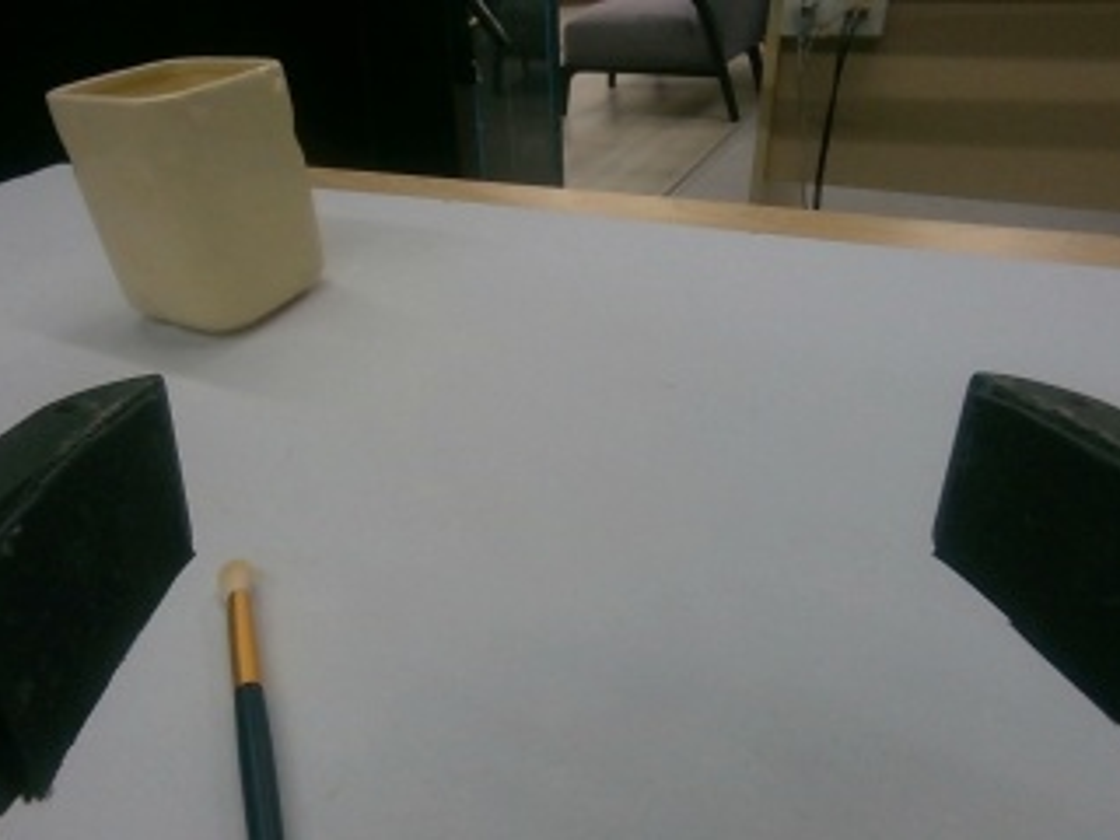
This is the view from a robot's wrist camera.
**Question:** Ignore everything else; how wide is the cup?
1. 3 centimeters
2. 10 centimeters
3. 5 centimeters
**Answer:** 2

**Question:** what depth is the cup at
1. 31 centimeters
2. 14 centimeters
3. 3 centimeters
4. 7 centimeters
**Answer:** 1

**Question:** please estimate depth for the makeup brush
1. 43 centimeters
2. 22 centimeters
**Answer:** 2

